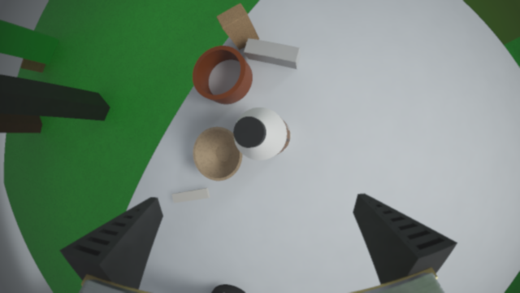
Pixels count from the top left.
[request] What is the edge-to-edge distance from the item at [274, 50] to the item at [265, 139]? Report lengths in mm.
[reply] ~88 mm.
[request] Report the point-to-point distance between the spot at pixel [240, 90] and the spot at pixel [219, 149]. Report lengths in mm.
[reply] ~108 mm.
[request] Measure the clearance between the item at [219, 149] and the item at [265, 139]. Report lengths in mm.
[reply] ~15 mm.
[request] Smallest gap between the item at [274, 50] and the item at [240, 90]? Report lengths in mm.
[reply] ~6 mm.
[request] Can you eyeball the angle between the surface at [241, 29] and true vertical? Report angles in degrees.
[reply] ~0°.
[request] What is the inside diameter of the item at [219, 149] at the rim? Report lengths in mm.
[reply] ~78 mm.
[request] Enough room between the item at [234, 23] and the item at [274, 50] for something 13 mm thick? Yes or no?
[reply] No.
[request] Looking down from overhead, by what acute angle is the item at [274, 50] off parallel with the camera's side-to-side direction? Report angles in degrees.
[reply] ~16°.
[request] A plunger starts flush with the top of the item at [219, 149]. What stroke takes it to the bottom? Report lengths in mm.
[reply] ~31 mm.
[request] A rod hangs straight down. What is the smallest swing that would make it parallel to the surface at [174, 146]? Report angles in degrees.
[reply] ~90°.
